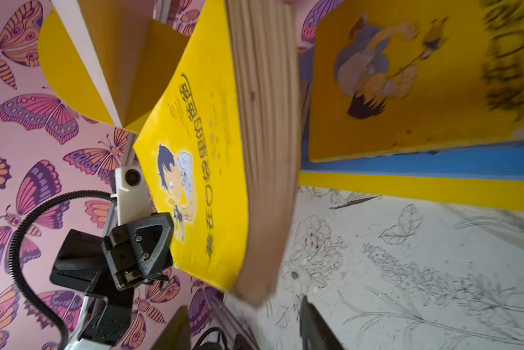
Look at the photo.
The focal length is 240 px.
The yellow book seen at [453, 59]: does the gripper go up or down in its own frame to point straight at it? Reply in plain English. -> To aim directly at the yellow book seen at [453, 59], the end effector must shift, in its own frame, up.
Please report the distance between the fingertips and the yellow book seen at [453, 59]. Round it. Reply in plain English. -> The gap from the gripper tips to the yellow book seen at [453, 59] is around 19 centimetres.
